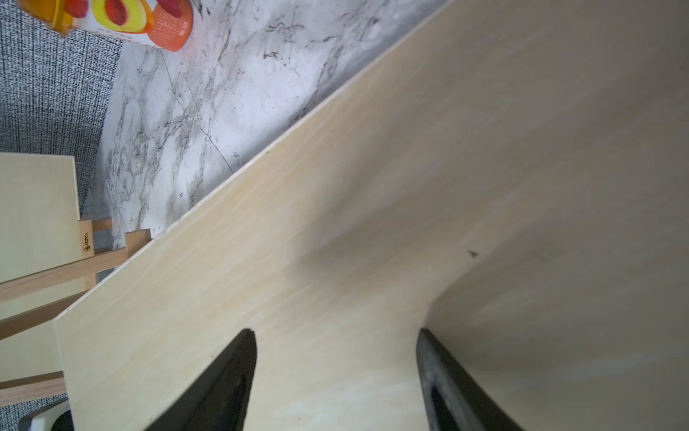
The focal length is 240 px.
I want to touch the board at (470, 202). How should I move, in my own frame?
Should be 5.0 centimetres to the right, 4.9 centimetres up and 2.0 centimetres forward.

